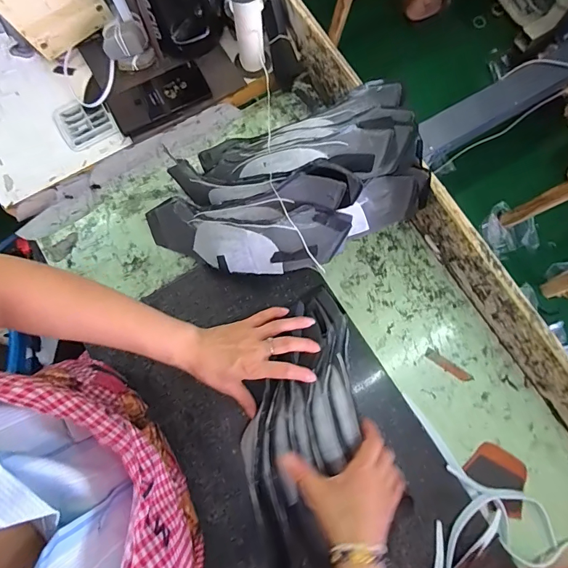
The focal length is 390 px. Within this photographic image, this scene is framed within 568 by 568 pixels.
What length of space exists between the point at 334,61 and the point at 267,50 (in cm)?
13.0

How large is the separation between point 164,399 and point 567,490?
1.859ft

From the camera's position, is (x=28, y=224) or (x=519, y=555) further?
(x=28, y=224)

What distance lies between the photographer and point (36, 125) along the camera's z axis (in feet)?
2.044

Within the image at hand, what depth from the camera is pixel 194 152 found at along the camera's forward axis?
0.652 m

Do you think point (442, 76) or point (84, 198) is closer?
point (84, 198)

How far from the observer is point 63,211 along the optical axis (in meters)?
0.627

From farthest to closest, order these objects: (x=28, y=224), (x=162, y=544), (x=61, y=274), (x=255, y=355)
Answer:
(x=28, y=224) → (x=255, y=355) → (x=61, y=274) → (x=162, y=544)

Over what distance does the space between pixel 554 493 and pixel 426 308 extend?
0.976 feet

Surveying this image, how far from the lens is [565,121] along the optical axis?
153.6 cm

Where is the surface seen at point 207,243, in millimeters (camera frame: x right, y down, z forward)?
(-104, -55, 533)

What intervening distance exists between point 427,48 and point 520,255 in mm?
910

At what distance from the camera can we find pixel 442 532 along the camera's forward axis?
1.638 ft

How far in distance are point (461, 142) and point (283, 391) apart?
3.769 feet

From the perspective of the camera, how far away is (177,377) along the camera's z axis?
546mm

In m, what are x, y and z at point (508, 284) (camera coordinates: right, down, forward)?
(0.292, 0.000, 0.510)

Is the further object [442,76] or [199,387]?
[442,76]

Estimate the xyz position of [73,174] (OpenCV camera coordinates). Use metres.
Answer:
(-0.331, -0.171, 0.615)

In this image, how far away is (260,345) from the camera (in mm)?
460

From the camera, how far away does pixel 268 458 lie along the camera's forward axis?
470 mm

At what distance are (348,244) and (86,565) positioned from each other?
1.639ft

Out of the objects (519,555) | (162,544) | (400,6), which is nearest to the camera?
(162,544)

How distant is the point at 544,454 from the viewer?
55.3 cm
